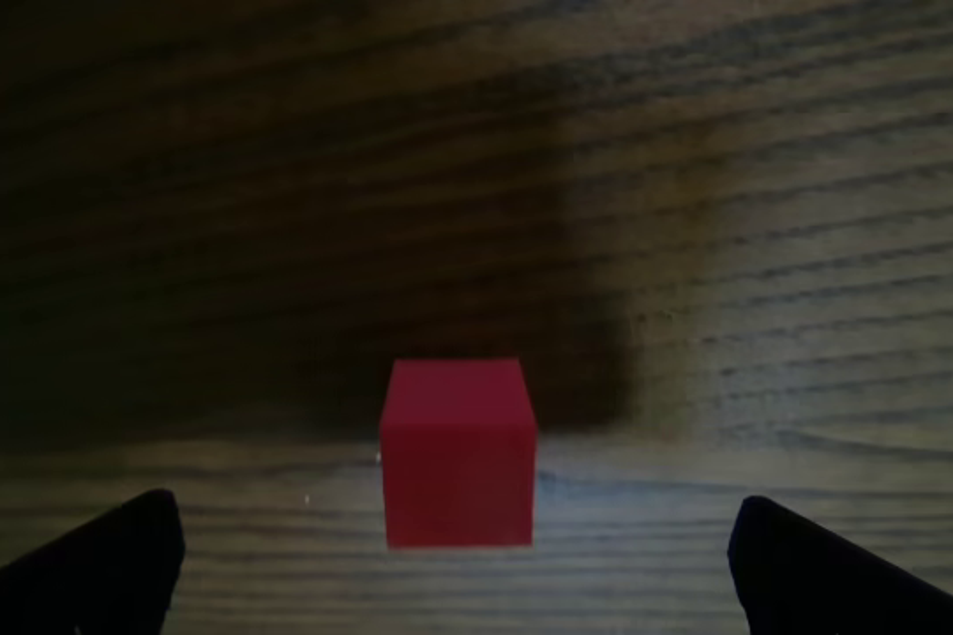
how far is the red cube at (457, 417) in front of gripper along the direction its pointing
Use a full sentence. In the gripper's forward direction, the gap from the tips to the red cube at (457, 417) measures 0.8 centimetres.
